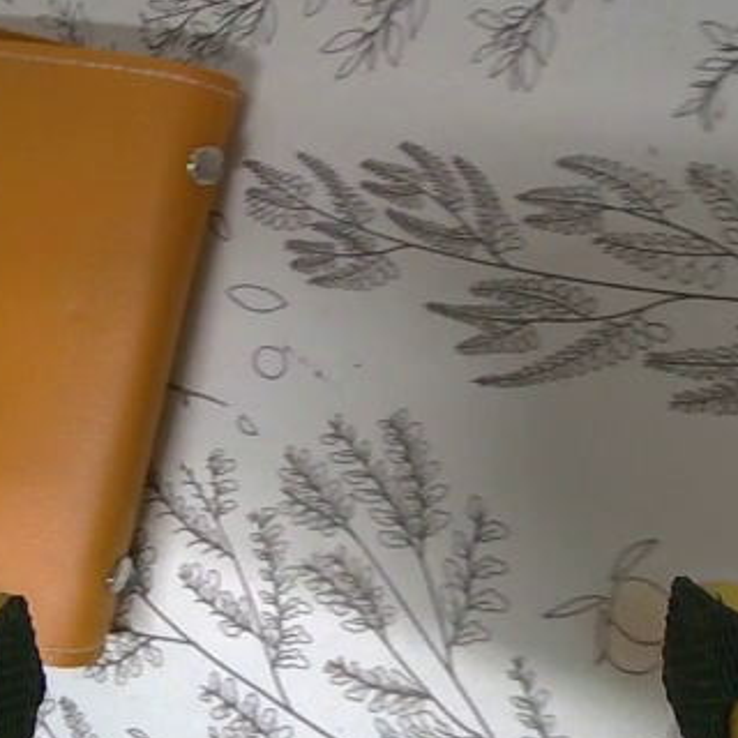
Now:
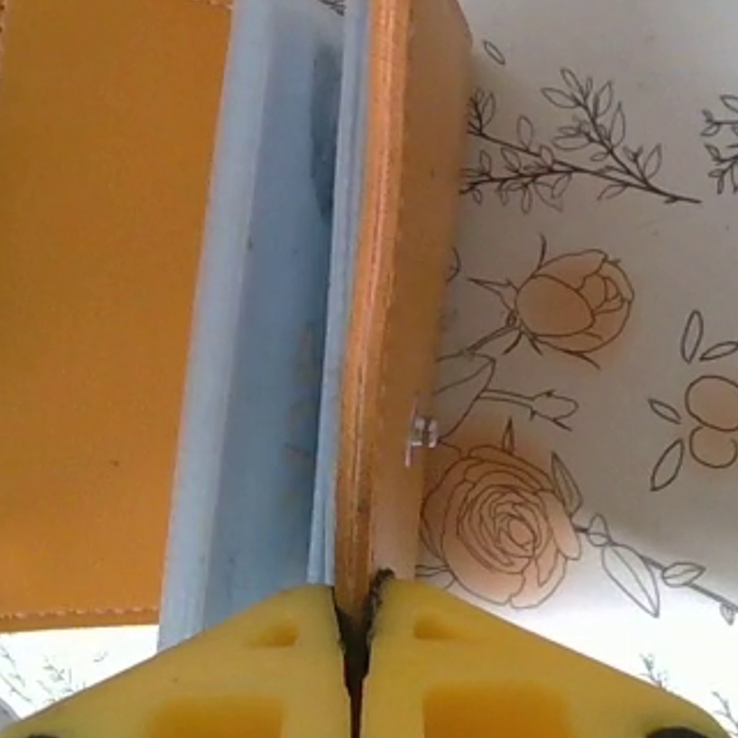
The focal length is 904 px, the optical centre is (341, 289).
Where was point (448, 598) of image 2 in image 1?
moved
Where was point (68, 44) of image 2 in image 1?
out of view
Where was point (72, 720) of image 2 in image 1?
on the gripper
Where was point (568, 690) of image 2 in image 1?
on the gripper
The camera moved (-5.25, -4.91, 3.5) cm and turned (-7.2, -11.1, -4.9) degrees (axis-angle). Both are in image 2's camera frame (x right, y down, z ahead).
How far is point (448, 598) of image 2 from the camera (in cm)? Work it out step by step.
Match in image 1: it moved, so can't triangulate
Estimated depth: about 8.5 cm
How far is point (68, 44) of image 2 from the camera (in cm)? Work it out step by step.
Match in image 1: out of view, so can't triangulate
Estimated depth: about 12.6 cm
